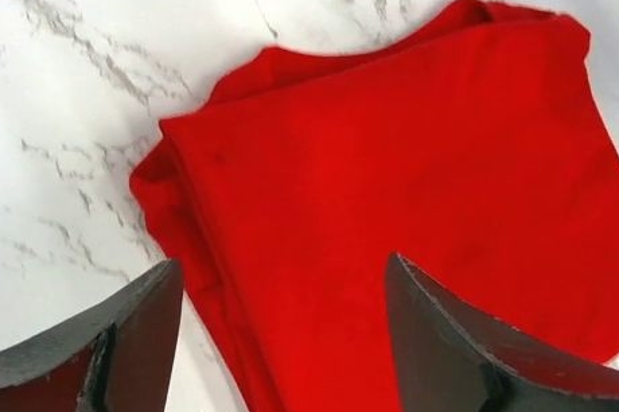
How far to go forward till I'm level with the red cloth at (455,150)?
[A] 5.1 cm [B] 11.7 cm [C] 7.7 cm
[B] 11.7 cm
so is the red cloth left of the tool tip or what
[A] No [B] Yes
[A] No
